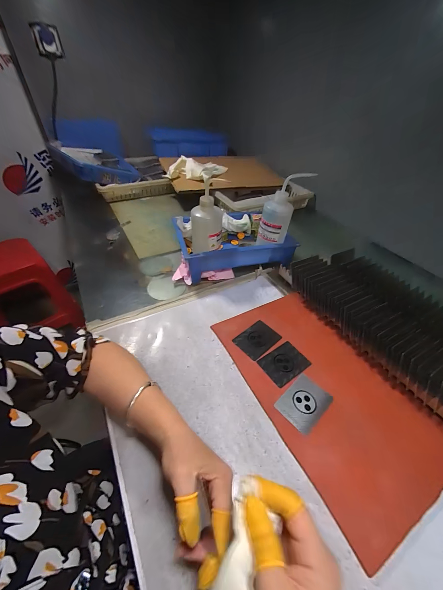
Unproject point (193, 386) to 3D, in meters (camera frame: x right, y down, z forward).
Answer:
(-0.047, 0.157, 0.402)

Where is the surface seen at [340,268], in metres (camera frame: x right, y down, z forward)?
(0.276, -0.062, 0.541)

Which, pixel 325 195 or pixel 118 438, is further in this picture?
pixel 325 195

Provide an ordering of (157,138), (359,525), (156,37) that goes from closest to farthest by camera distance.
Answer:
(359,525)
(156,37)
(157,138)

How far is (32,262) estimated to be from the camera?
1.130 meters

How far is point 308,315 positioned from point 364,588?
39.2 cm

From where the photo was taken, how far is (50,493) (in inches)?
7.05

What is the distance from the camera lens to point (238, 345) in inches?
17.85

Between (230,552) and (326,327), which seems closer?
(230,552)

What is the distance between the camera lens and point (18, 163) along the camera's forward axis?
3.983 ft

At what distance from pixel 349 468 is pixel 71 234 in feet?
5.670

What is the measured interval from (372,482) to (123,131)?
1.623 meters

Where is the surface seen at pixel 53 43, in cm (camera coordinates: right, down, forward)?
(-66.7, -99.9, 93.0)

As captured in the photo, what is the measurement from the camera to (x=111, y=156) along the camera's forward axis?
3.704 feet

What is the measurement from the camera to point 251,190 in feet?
3.420

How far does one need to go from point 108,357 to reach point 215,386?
179 millimetres

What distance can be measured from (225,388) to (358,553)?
0.242m

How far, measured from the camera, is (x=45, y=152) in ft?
3.951

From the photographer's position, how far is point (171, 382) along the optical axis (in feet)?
1.321

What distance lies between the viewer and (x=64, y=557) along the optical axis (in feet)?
0.544

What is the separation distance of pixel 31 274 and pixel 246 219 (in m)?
1.081

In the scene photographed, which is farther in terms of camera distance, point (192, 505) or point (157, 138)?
point (157, 138)

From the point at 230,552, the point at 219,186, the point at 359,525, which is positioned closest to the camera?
the point at 230,552
